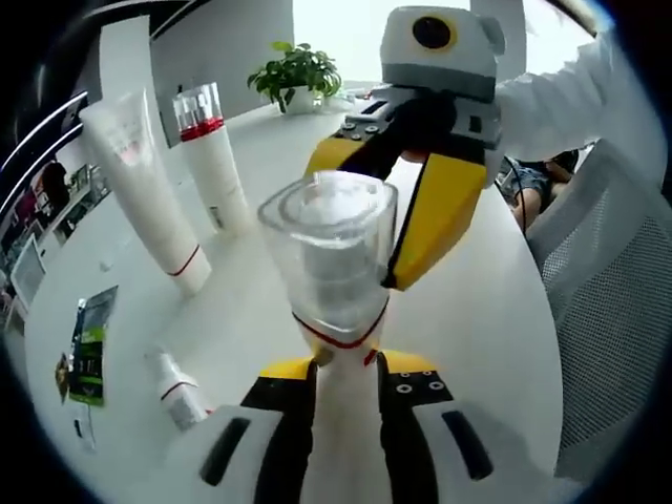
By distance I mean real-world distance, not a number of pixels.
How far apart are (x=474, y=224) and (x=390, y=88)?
7.47 inches

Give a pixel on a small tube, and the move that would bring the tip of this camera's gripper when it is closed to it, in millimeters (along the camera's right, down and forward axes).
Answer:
[176,386], offset (-99, 33, -34)

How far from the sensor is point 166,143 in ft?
6.13

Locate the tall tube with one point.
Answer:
(142,189)

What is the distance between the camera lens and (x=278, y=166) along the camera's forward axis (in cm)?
36.1

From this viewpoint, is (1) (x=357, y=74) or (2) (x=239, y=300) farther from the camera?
(1) (x=357, y=74)

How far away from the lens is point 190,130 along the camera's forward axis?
145mm

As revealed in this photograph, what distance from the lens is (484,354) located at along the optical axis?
127 mm

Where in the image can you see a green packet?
[89,347]

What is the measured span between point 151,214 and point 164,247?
30 millimetres

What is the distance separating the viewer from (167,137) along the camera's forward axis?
6.594 feet

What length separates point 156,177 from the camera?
114mm

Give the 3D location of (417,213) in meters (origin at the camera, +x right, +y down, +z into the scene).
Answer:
(0.023, -0.011, 0.062)

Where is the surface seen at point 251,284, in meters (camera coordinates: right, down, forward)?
(-0.077, 0.028, 0.182)

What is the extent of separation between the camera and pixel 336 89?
782mm

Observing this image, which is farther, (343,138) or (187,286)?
(187,286)

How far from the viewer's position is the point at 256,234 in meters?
0.23

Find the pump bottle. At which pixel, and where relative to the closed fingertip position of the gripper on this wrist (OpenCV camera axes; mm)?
(210, 159), offset (-118, -137, 43)

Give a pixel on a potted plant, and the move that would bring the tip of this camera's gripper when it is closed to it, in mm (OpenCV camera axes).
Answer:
(294, 76), offset (-173, -731, 520)

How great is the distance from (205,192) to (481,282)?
0.921 ft

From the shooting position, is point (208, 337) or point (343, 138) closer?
point (343, 138)

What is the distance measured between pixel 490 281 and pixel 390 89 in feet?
0.60
